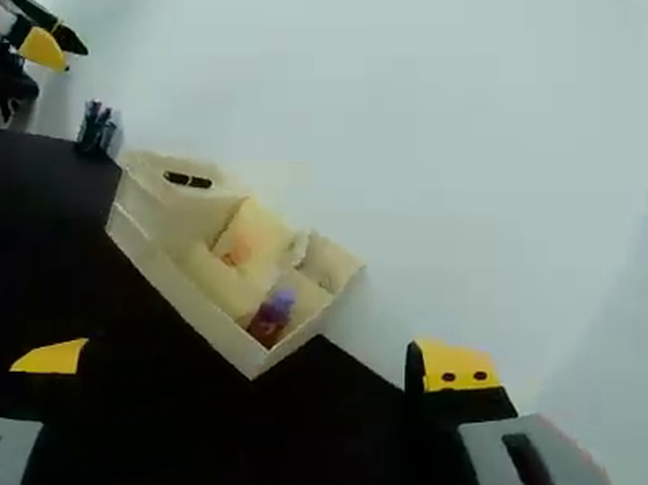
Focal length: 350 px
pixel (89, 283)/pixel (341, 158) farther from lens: pixel (341, 158)
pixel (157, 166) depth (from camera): 19 in
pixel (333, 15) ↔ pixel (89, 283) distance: 23 in
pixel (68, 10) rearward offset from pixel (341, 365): 15 in
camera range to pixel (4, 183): 16 in
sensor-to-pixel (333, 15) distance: 21 in
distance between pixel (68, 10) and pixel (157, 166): 48 in
